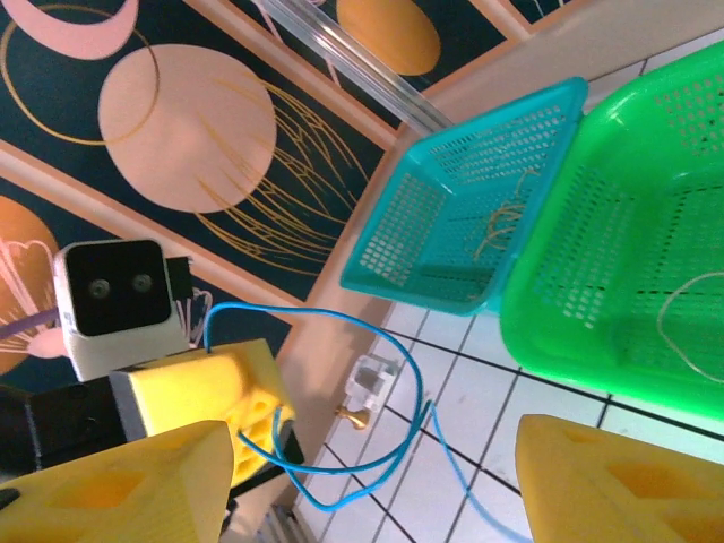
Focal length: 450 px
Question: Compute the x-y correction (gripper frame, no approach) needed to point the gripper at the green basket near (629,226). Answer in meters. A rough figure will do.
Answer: It's 0.24 meters to the right and 0.07 meters down.

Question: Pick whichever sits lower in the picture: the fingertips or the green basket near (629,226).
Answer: The fingertips are lower in the picture.

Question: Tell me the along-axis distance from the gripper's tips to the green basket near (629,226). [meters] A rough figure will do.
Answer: Close to 0.31 meters.

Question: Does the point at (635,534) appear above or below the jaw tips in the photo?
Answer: In the photo, the point at (635,534) is below the jaw tips.

